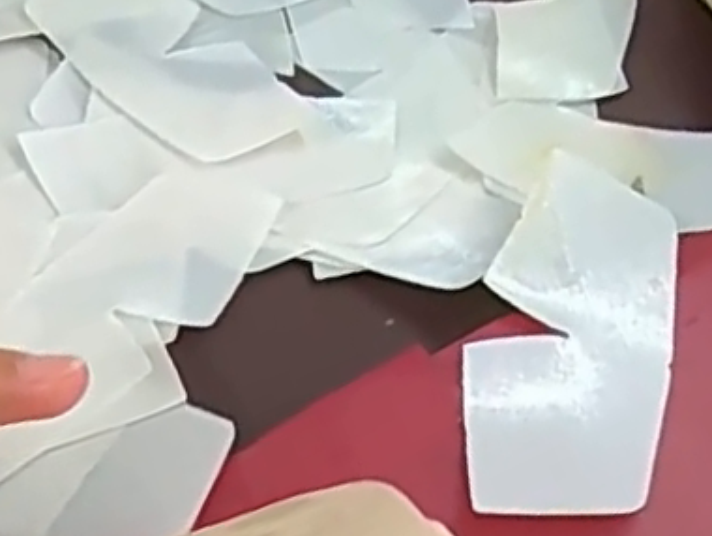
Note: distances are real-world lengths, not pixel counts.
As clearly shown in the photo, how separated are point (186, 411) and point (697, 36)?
0.942 ft

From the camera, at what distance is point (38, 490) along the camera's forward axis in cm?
30.5

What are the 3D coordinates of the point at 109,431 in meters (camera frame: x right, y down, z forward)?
(-0.070, 0.047, 0.315)

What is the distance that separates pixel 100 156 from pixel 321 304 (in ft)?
0.339

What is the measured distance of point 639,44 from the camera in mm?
453

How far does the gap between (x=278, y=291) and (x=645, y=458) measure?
13.1cm

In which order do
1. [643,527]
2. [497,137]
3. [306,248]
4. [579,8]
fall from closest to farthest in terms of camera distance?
[643,527] → [306,248] → [497,137] → [579,8]

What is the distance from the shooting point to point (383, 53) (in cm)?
44.3

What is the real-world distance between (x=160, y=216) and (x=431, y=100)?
119 mm

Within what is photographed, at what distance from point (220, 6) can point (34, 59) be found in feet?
0.260

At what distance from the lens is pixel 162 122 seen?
40.5 centimetres

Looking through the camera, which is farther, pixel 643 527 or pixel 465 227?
pixel 465 227

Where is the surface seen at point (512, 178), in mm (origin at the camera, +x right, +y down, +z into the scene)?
(57, -33, 396)

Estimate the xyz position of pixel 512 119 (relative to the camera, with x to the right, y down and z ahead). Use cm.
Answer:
(6.1, -5.8, 42.0)

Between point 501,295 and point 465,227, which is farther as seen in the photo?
point 465,227

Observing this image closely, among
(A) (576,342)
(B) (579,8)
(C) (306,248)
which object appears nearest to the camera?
(A) (576,342)

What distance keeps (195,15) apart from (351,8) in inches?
2.58

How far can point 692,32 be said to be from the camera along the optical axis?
1.537ft

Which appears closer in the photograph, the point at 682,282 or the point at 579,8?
the point at 682,282

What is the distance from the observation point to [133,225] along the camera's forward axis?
0.376m

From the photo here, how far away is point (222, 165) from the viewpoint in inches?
15.44

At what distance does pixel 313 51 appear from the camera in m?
0.444

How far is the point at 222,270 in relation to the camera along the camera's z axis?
1.185 feet
